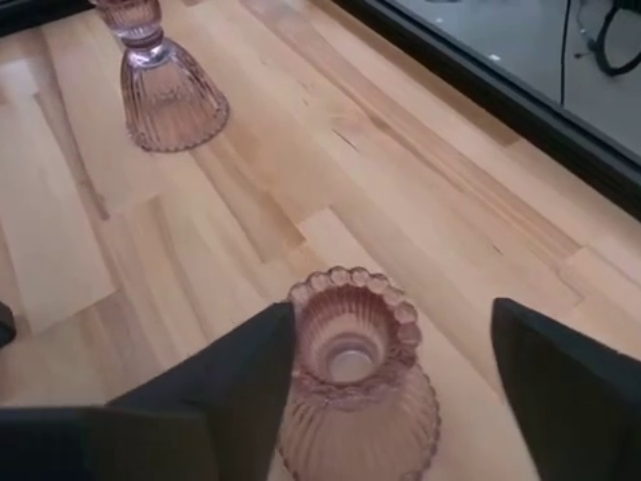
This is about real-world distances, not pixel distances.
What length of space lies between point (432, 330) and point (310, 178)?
0.391ft

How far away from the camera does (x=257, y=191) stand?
0.264 m

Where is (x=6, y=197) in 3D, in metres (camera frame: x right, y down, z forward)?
(-0.192, -0.027, 0.281)

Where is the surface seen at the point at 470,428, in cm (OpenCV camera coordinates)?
(6.3, 7.9, 17.6)

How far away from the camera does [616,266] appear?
8.31 inches

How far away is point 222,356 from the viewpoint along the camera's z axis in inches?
2.89

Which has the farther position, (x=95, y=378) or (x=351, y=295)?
(x=95, y=378)

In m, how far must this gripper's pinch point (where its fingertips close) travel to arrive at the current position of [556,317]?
0.132

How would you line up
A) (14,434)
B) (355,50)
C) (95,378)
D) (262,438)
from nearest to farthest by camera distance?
(14,434), (262,438), (95,378), (355,50)

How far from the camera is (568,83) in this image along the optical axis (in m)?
1.592

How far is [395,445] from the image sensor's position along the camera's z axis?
0.531 feet

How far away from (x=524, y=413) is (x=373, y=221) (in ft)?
0.540

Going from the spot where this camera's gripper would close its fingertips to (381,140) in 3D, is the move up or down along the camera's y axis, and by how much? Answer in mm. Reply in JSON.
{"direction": "up", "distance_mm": 84}

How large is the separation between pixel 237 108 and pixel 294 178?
3.25 inches

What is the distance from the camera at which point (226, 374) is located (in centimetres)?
6.6

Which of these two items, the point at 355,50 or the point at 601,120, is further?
the point at 601,120

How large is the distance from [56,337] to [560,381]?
22.7 cm

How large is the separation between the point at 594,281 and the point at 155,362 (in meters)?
0.219

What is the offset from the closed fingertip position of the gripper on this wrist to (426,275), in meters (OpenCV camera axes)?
(0.035, -0.001, 0.112)

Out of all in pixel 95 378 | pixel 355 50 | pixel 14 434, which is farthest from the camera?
pixel 355 50

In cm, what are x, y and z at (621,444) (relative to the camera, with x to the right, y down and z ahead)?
(4.4, 3.0, 5.8)

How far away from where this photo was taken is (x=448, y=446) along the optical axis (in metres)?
0.173

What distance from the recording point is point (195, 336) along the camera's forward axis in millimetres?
214

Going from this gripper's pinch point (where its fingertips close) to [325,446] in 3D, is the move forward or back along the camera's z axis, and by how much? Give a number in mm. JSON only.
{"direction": "forward", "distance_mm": 48}

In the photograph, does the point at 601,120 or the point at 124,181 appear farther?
the point at 601,120

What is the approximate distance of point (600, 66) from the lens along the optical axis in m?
1.631

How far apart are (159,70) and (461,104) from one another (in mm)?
197
